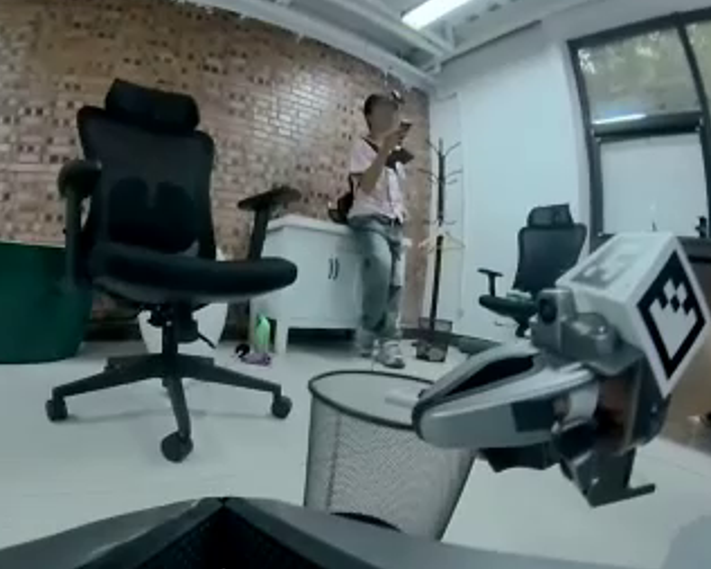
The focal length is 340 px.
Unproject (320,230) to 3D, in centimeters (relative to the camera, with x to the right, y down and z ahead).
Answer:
(-19.8, -32.3, 206.3)

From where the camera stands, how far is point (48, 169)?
1.41 meters

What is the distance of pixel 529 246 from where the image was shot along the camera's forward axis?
2627mm

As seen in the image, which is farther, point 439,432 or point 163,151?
point 163,151

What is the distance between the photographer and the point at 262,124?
233.5 centimetres

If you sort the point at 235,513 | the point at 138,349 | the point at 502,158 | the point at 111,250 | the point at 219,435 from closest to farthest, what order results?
the point at 235,513 < the point at 111,250 < the point at 219,435 < the point at 138,349 < the point at 502,158

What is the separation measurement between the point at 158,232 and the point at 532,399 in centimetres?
111.7

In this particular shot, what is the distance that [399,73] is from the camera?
3.23 m

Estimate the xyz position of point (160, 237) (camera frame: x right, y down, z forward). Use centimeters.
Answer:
(-62.2, -17.7, 100.1)

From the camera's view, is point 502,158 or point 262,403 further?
point 502,158

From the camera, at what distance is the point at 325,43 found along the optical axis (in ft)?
8.94

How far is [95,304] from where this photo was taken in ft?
5.25

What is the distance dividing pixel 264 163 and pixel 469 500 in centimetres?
230.6

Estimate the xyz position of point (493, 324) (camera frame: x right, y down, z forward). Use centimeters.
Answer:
(112.8, 30.1, 287.1)

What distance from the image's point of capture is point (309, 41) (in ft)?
8.60

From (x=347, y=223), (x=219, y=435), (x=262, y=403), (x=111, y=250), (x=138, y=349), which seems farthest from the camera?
(x=347, y=223)

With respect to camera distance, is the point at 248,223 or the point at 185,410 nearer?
the point at 185,410

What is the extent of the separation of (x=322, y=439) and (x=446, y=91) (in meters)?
3.80

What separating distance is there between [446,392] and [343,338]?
2.47m

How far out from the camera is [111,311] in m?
1.67

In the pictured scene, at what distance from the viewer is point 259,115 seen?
232.6cm

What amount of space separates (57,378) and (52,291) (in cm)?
41.3

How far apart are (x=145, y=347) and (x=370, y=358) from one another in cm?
133.1
